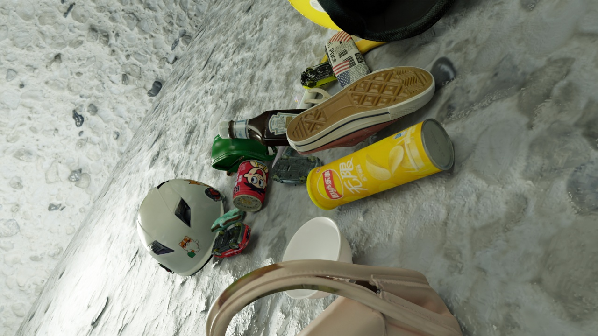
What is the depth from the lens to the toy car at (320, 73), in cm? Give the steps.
Edge pixels: (300, 81), (333, 70)
True size parallel to the image plane ~ 7.3 cm
Size in the image = sqrt((333 - 300)**2 + (81 - 70)**2) = 35 px
Focal length ~ 430 px
Depth = focal length * true size / size in the image = 430 * 7.3 / 35 = 89.7 cm
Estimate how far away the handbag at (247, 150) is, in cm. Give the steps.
Edge pixels: (211, 149), (274, 158)
True size parallel to the image plane ~ 14.3 cm
Size in the image = sqrt((274 - 211)**2 + (158 - 149)**2) = 64 px
Depth = focal length * true size / size in the image = 430 * 14.3 / 64 = 96.1 cm
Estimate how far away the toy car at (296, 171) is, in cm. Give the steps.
Edge pixels: (273, 165), (321, 165)
True size parallel to the image plane ~ 9.1 cm
Size in the image = 321 - 273 = 48 px
Depth = focal length * true size / size in the image = 430 * 9.1 / 48 = 81.5 cm
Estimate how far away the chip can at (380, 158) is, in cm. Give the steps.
Edge pixels: (307, 190), (451, 141)
True size parallel to the image plane ~ 21.6 cm
Size in the image = sqrt((451 - 307)**2 + (190 - 141)**2) = 152 px
Depth = focal length * true size / size in the image = 430 * 21.6 / 152 = 61.1 cm
